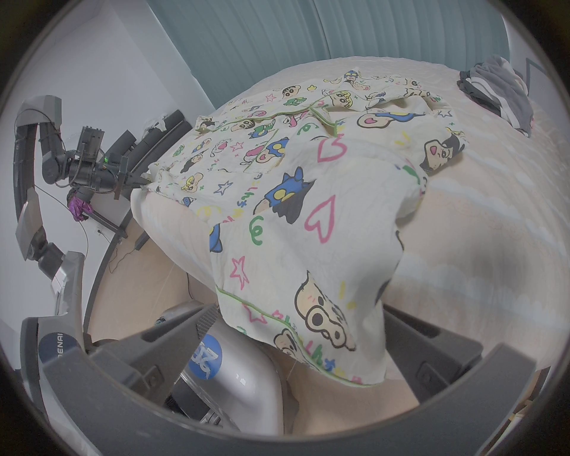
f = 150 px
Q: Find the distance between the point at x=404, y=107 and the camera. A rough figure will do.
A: Somewhere near 14 cm.
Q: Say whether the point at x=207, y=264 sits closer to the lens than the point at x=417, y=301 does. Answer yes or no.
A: No
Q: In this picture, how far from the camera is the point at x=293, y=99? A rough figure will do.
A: About 27 cm from the camera.
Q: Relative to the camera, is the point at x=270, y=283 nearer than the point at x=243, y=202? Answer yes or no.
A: Yes
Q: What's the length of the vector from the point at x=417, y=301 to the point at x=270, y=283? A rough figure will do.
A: roughly 9 cm
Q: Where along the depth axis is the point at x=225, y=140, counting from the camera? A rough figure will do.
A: Approximately 24 cm.
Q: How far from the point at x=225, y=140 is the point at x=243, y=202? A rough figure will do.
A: ~18 cm
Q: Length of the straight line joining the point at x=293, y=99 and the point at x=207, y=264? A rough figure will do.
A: About 36 cm, straight-line.
